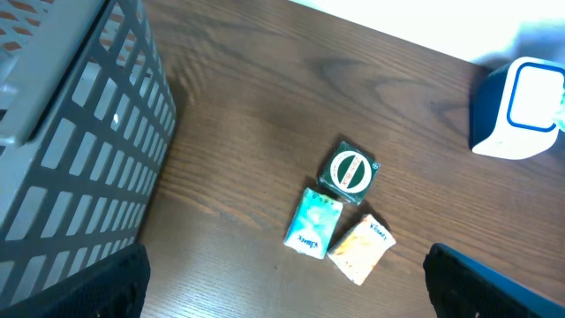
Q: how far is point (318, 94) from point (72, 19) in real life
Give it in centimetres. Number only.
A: 33.9
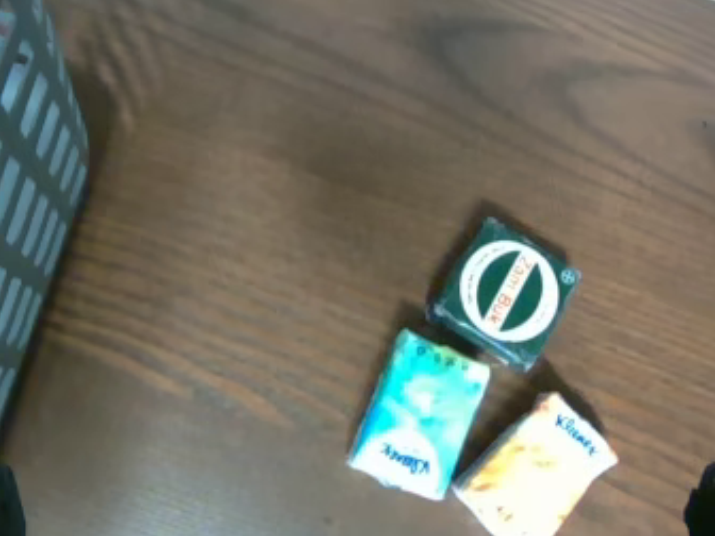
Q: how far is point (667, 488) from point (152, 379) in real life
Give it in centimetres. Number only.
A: 29.5
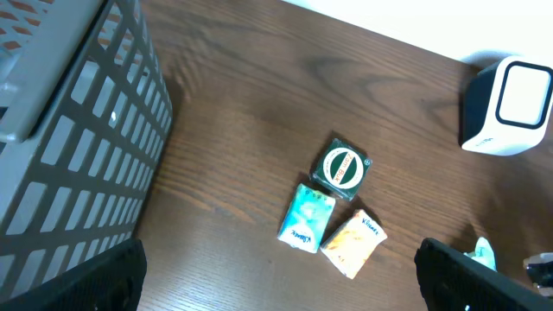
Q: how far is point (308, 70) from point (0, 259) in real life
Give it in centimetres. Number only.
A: 39.7
